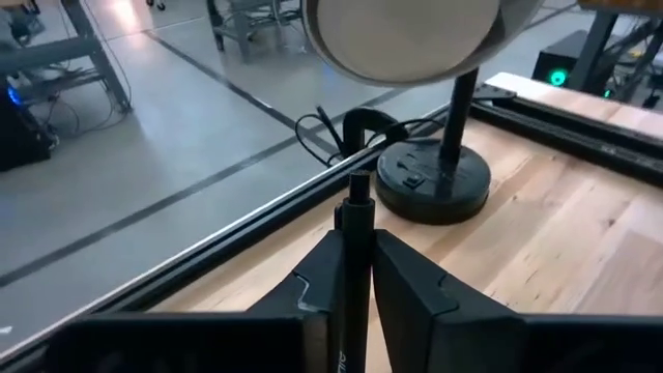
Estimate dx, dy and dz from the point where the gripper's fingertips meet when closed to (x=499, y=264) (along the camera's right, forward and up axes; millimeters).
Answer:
(137, 187, -48)

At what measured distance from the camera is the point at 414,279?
7.2 cm

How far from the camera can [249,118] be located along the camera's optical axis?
2.46m

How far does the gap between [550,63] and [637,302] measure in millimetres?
1917

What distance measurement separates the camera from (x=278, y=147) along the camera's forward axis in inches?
83.90

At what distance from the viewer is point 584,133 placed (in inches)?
17.41

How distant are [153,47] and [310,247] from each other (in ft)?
14.61

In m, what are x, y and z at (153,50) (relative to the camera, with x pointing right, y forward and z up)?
(-2.046, 3.784, 1.584)

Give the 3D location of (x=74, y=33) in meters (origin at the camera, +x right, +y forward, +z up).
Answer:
(-1.952, 2.495, 1.171)

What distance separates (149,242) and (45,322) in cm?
45.9

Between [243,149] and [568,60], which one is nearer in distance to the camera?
[568,60]

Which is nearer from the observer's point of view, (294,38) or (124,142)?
(124,142)

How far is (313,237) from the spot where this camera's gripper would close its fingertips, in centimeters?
23.8

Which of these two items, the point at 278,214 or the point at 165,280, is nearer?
the point at 165,280

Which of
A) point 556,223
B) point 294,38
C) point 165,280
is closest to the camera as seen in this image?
point 165,280

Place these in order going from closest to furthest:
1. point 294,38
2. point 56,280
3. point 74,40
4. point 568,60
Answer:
point 56,280, point 568,60, point 74,40, point 294,38

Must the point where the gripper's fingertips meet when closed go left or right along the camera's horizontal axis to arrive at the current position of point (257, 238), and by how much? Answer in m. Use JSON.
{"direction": "left", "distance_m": 0.088}

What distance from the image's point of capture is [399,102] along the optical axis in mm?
2510

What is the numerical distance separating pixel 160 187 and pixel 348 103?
1.43m

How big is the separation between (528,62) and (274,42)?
2.57 m

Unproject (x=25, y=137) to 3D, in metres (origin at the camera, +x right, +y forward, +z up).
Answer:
(-1.936, 2.084, 0.327)

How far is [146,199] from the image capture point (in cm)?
181.3

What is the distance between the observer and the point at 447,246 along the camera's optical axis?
323 mm

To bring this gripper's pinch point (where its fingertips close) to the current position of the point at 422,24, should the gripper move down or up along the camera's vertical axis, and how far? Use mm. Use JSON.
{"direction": "up", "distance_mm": 106}

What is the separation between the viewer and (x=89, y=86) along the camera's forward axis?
115.18 inches

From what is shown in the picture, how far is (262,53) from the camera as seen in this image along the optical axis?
11.560ft

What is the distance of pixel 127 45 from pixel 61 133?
2099mm
